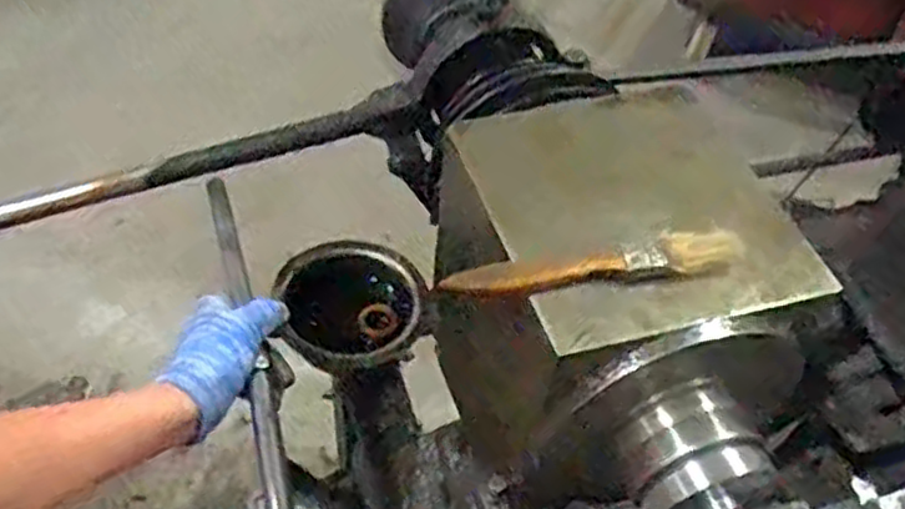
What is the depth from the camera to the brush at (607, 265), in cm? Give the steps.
Edges: (436, 283), (743, 250)
Actual size parallel to the image plane ≈ 15.3 cm
Size in pixels = sqrt((743 - 436)^2 + (283 - 250)^2) = 309 px
Focal length ≈ 850 px
Distance = focal length * actual size / size in pixels = 850 * 15.3 / 309 = 42.1 cm
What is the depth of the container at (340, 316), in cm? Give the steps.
Edges: (271, 291), (428, 291)
Actual size parallel to the image plane ≈ 13.7 cm
Size in pixels = 428 - 271 = 157 px
Distance = focal length * actual size / size in pixels = 850 * 13.7 / 157 = 74.2 cm
